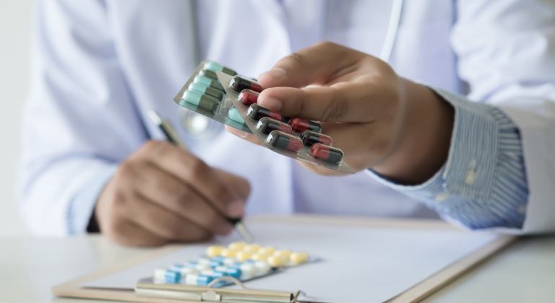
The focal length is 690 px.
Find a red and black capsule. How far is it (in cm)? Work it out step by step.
Position in the image: (272, 125)
Edges: (256, 123), (290, 128)
Size in the image = √((290 - 256)² + (128 - 123)²) = 34 px
True size ≈ 1.7 cm
Distance = focal length × true size / size in the image = 690 × 1.7 / 34 = 34.5 cm
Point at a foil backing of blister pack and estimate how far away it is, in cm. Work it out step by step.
Position in the image: (263, 137)
Edges: (215, 72), (352, 173)
Size in the image = √((352 - 215)² + (173 - 72)²) = 170 px
True size ≈ 8.6 cm
Distance = focal length × true size / size in the image = 690 × 8.6 / 170 = 34.9 cm
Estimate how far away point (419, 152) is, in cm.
50.3
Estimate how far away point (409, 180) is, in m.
0.530
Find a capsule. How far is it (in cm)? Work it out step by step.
Position in the image: (200, 100)
Edges: (183, 94), (217, 105)
Size in the image = √((217 - 183)² + (105 - 94)²) = 36 px
True size ≈ 1.8 cm
Distance = focal length × true size / size in the image = 690 × 1.8 / 36 = 34.5 cm
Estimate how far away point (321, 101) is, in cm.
35.9
